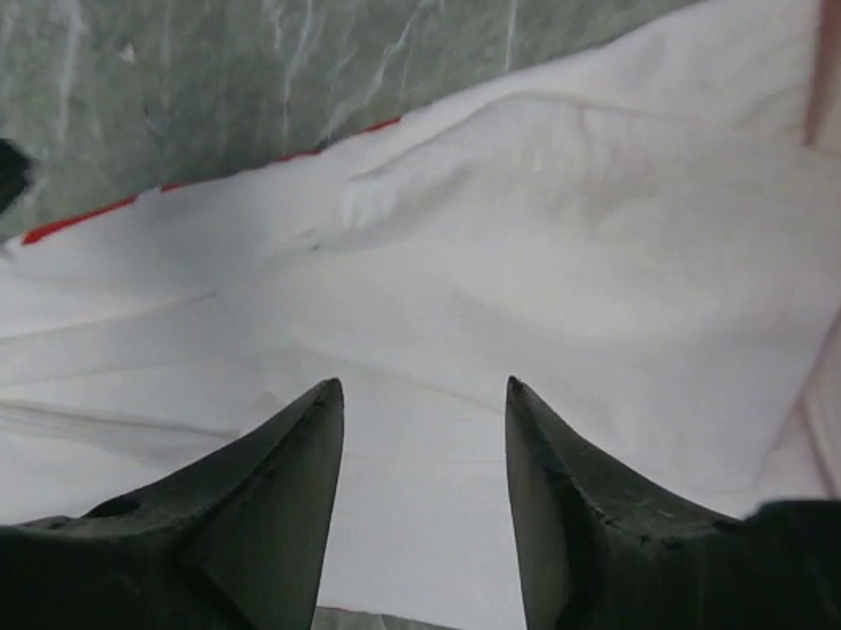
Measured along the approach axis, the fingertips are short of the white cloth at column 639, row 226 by 10.3cm.
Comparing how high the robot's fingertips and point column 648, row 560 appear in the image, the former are higher.
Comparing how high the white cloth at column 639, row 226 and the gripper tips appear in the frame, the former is higher.
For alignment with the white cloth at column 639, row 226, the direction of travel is right.
